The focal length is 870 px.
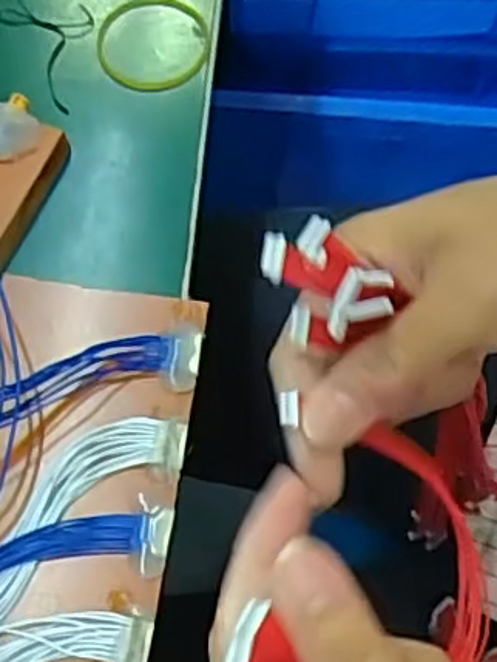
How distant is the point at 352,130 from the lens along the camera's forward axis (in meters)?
0.714

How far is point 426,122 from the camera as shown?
0.706m

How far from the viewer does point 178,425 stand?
0.281 metres

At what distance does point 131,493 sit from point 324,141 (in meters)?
0.499

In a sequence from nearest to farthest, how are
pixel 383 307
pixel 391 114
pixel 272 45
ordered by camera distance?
1. pixel 383 307
2. pixel 391 114
3. pixel 272 45

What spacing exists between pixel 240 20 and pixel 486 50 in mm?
204

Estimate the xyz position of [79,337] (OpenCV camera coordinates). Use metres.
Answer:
(-0.058, 0.002, 0.295)

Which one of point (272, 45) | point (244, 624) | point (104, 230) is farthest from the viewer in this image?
point (272, 45)

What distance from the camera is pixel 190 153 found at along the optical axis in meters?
0.339

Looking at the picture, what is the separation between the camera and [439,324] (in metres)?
0.268

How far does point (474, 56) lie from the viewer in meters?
0.767

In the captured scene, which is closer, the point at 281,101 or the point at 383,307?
the point at 383,307

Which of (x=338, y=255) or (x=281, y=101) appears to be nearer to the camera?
(x=338, y=255)

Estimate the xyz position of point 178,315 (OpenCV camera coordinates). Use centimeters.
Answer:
(-2.4, -0.5, 30.1)

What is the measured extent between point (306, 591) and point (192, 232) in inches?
5.88

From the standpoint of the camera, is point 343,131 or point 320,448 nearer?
point 320,448

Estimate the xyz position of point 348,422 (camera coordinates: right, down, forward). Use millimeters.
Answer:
(31, 29, 273)

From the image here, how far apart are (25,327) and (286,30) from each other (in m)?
0.520

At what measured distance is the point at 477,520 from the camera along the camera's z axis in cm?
44.0

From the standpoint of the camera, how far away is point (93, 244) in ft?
1.073

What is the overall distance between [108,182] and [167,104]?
0.041 meters

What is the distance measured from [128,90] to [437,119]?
16.04 inches

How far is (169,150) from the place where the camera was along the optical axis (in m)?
0.338
